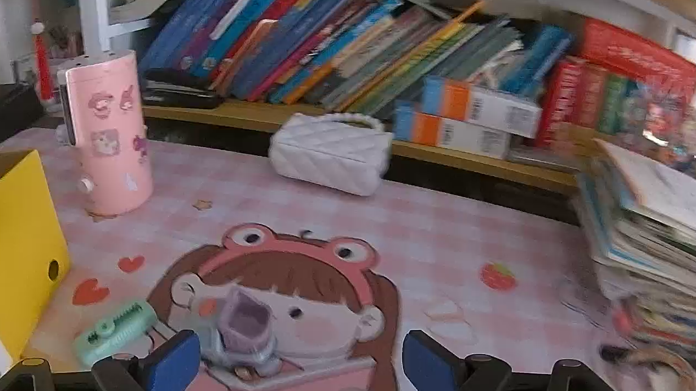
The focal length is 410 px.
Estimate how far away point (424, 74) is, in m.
0.476
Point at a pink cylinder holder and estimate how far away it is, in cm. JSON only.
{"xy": [98, 85], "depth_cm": 32.4}
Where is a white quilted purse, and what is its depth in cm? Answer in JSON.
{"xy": [323, 150], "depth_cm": 42.0}
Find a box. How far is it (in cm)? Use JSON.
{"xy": [445, 98], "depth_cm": 44.1}
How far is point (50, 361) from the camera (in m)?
0.251
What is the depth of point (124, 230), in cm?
38.2
